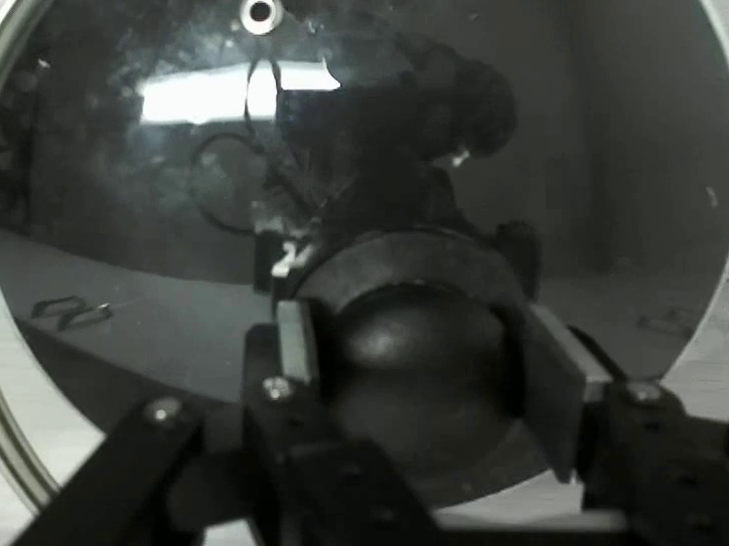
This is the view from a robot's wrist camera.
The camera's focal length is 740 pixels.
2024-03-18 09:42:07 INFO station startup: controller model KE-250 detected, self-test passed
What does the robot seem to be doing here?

Gripping a lid by its knob

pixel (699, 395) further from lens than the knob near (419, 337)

Yes

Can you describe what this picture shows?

A robot gripper has its two jaws on either side of the dark knob of a round, shiny glass lid, which reflects the robot and a bright light.

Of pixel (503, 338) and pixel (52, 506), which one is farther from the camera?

Pixel (503, 338)

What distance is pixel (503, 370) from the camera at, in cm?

16.2 cm

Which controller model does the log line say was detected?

The log line says controller model KE-250 was detected.

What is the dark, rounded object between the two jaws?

A lid's knob

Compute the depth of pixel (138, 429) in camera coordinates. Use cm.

11.0 cm

